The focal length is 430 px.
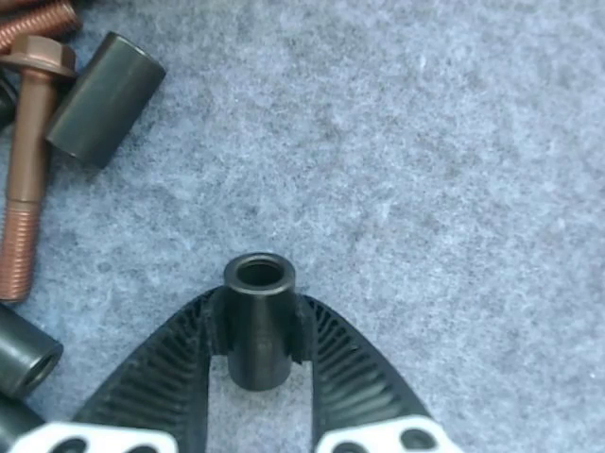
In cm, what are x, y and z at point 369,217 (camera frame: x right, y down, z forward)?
(1.9, -0.3, 13.1)

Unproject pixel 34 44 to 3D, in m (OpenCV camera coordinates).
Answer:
(-0.075, -0.050, 0.117)

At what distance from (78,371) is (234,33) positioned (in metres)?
0.116

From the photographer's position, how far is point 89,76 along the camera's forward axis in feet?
0.385

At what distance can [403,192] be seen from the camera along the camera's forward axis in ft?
0.430

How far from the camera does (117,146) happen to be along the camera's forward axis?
0.126 meters

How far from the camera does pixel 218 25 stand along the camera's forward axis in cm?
13.2

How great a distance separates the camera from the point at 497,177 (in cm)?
12.9

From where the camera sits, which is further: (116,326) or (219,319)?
(116,326)

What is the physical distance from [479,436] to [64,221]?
0.474ft

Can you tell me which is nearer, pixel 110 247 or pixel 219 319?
pixel 219 319

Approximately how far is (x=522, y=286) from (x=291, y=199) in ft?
0.246

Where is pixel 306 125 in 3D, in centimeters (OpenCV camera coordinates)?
(-0.1, -3.1, 13.2)

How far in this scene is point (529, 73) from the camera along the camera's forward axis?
128 mm

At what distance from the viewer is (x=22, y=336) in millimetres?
119

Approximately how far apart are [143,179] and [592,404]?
0.506 feet

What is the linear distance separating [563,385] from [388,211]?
74mm

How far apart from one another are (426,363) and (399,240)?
0.127 feet

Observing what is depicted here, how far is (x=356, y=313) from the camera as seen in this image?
0.131 meters

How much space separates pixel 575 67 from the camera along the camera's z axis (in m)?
0.129
